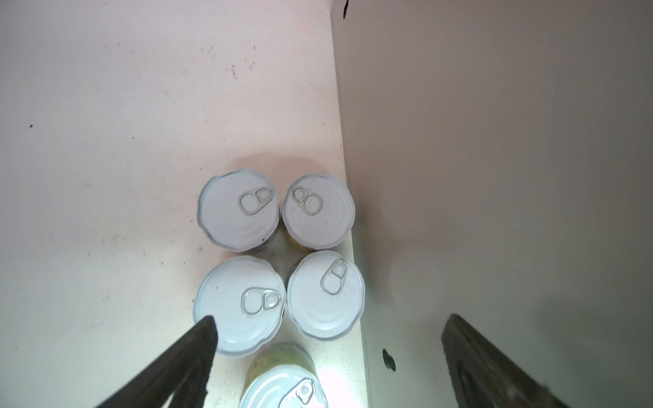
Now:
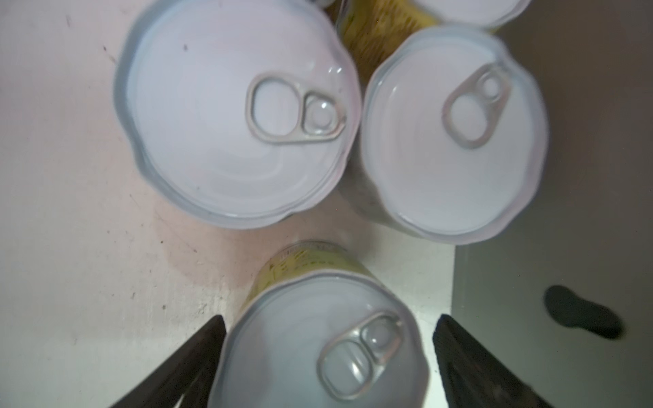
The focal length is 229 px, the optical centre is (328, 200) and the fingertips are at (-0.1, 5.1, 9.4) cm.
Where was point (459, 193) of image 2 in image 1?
[333, 316]
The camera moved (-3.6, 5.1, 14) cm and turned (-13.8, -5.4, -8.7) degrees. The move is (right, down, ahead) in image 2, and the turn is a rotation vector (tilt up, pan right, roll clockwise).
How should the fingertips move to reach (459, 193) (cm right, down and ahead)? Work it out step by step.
In image 1: (333, 316)
Lens distortion: small
Without the rotation = (333, 316) rotated by (13.8, 5.4, 8.7) degrees = (341, 255)
Shift in x = 341 - 459 = -118 px
Pixels from centre = 341 - 328 = 13 px
Depth = (focal length × move right - pixels from centre × move ahead) / shift = (229 × (-3.6) - 13 × 14) / (-118) = (-824.4 - 182) / (-118) = -1006.4 / (-118) = 8.5 cm
Right of the camera = (x - centre x) × depth / focal length = (459 - 328) × 8.5 / 229 = 4.9 cm
Down from the camera = (y - centre y) × depth / focal length = (193 - 200) × 8.5 / 229 = -0.3 cm
Offset = (right, down, depth) - fingertips = (4.9, -0.3, 8.5) - (-0.1, 5.1, 9.4) = (5.0, -5.4, -0.9) cm
Between the fingers? no
